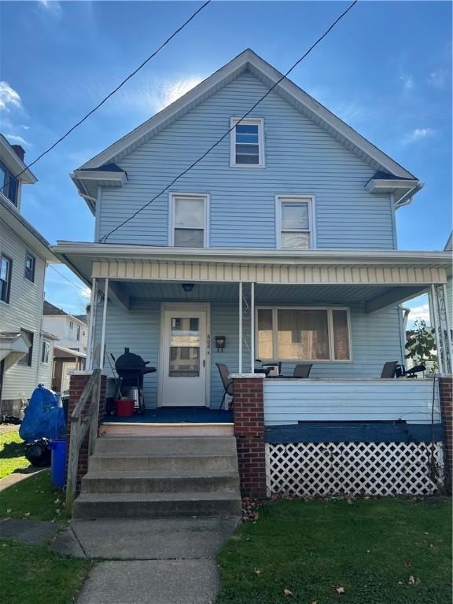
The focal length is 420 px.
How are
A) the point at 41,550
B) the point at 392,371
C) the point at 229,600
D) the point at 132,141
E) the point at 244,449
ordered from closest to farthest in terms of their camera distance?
1. the point at 229,600
2. the point at 41,550
3. the point at 244,449
4. the point at 392,371
5. the point at 132,141

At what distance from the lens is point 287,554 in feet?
12.7

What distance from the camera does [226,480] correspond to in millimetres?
5223

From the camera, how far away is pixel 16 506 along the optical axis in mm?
5352

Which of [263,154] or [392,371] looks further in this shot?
[263,154]

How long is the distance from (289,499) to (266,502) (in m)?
0.41

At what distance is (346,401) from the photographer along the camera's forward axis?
6492 mm

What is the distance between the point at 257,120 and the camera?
10.1 meters

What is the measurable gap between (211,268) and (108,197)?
4147 mm

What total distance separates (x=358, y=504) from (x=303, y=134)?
320 inches

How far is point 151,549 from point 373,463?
3.74m

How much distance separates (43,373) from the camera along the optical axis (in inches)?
746

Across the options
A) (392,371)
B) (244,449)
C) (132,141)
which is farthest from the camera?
(132,141)

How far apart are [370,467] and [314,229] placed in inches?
209

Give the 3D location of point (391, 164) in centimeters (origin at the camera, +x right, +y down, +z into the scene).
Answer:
(387, -322, 984)

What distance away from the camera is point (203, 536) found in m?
4.27

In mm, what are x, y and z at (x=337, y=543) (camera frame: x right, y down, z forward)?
(1112, 2408, 4188)

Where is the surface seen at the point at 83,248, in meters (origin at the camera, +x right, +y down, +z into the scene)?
(-2.13, -0.80, 6.24)

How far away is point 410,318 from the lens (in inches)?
491

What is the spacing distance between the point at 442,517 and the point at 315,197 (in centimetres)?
693

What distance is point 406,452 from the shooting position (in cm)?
641

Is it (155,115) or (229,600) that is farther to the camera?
(155,115)
